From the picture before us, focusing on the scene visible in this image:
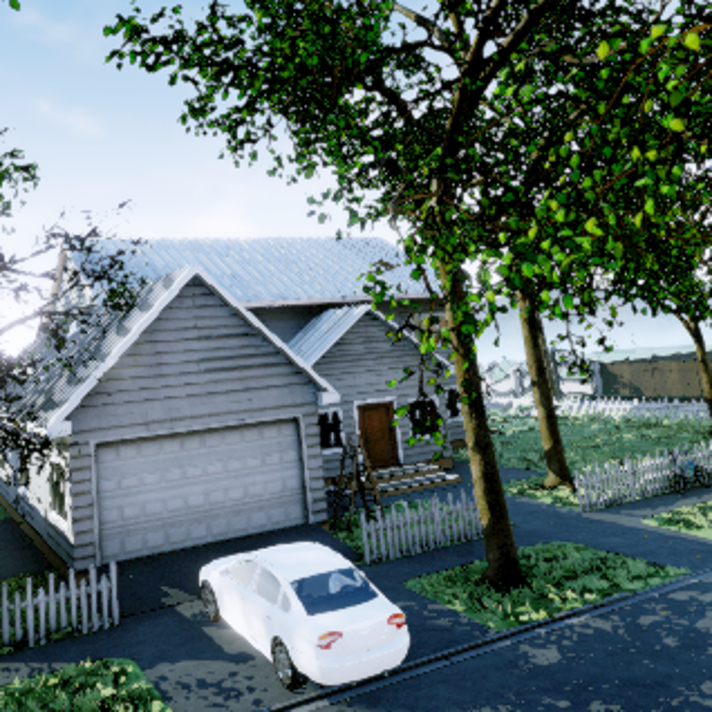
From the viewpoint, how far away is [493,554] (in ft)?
48.3

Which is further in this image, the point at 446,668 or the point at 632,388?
the point at 632,388

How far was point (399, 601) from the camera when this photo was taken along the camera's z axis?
14.2m

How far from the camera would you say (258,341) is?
17153 mm

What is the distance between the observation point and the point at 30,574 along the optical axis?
1622 centimetres

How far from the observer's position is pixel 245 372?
55.5 ft

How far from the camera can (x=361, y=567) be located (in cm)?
1623

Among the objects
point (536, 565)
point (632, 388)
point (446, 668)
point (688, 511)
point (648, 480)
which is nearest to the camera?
point (446, 668)

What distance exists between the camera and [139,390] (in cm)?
1548

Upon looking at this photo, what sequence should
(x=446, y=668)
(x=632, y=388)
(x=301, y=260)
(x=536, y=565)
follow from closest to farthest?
(x=446, y=668) < (x=536, y=565) < (x=301, y=260) < (x=632, y=388)

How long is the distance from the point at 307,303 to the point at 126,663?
16.4 metres

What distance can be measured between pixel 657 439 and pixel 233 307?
65.7 feet

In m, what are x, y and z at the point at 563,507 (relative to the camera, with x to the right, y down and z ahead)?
(5.10, 3.72, 20.65)

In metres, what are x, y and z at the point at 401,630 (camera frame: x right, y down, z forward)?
(0.51, 3.78, 11.13)

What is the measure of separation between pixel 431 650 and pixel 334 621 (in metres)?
2.29

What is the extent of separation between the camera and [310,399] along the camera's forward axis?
17.9 meters

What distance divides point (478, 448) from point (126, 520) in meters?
7.39

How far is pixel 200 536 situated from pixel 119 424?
313cm

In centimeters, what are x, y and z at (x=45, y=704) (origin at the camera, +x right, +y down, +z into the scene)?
(-449, 490, 1050)

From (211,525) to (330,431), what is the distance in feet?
26.5

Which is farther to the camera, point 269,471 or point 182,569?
point 269,471

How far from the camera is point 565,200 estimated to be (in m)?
5.99
